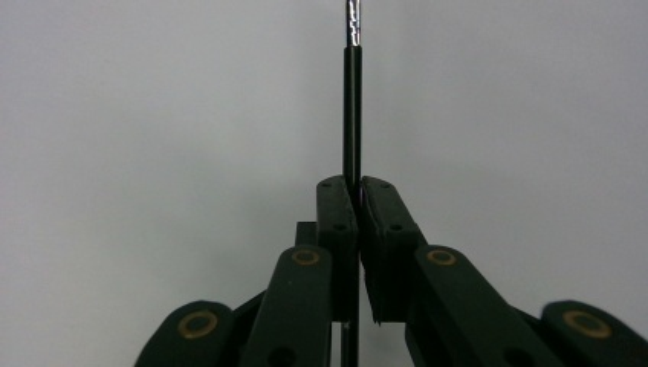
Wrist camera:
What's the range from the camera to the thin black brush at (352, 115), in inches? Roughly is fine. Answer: I'd say 3 inches.
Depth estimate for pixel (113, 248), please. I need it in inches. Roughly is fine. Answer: Somewhere near 5 inches.
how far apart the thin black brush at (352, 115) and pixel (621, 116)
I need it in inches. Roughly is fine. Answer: ~5 inches
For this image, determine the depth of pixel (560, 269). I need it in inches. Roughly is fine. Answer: Depth: 5 inches.
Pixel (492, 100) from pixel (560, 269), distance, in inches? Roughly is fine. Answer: I get 3 inches.
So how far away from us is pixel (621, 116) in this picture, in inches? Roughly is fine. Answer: It's 5 inches away.
